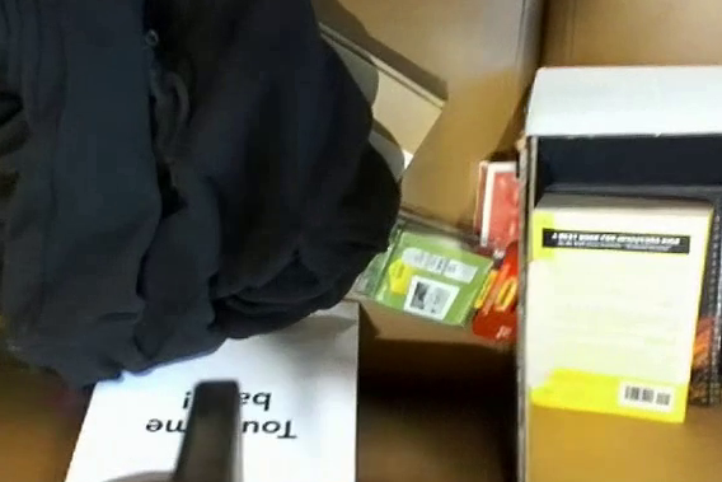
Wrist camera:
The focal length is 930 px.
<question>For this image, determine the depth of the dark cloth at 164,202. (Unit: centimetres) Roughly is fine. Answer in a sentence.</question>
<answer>The dark cloth at 164,202 has a depth from the camera of 71 centimetres.</answer>
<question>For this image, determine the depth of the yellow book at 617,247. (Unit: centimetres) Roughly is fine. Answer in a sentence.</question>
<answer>The yellow book at 617,247 has a depth from the camera of 76 centimetres.</answer>
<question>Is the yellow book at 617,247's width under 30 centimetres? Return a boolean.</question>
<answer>True</answer>
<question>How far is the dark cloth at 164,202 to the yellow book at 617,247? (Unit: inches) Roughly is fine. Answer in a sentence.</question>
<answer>The actual distance between the dark cloth at 164,202 and the yellow book at 617,247 is close to 14 inches.</answer>
